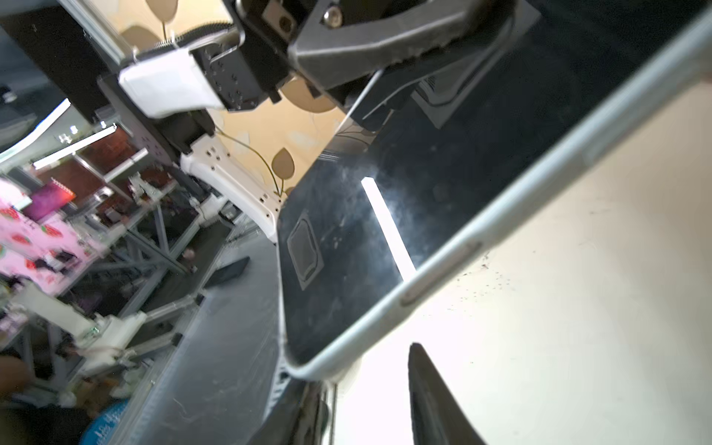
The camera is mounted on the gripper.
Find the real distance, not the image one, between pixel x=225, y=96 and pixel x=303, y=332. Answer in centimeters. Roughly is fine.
28 centimeters.

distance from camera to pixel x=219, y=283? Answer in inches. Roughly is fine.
30 inches.

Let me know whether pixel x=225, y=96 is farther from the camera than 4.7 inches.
Yes.

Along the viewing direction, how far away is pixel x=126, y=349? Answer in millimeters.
743 millimeters.

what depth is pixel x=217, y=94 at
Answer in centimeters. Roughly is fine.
27 centimeters.

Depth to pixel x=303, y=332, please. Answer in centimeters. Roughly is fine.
8 centimeters.

